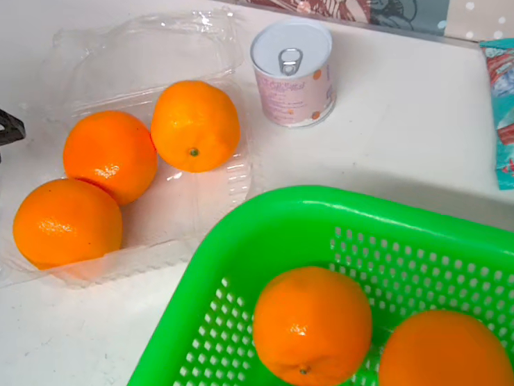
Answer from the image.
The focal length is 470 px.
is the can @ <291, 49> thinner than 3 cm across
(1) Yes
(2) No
(2) No
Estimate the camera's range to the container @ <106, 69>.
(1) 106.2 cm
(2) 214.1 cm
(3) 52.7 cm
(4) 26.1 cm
(3) 52.7 cm
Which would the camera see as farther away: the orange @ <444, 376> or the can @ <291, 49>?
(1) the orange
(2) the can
(2) the can
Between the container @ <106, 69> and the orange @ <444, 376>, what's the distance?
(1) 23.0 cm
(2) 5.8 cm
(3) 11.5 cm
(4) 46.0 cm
(4) 46.0 cm
